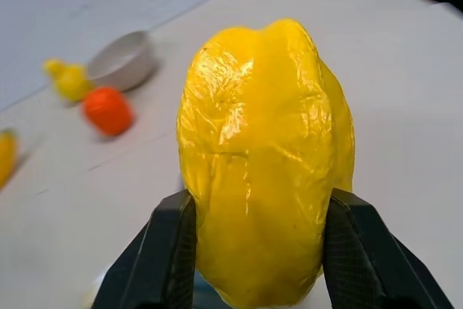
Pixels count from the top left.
[INFO] the yellow pepper near x=265, y=155 physical width: 53 millimetres.
[INFO] the yellow pepper near x=265, y=155 major axis length: 84 millimetres.
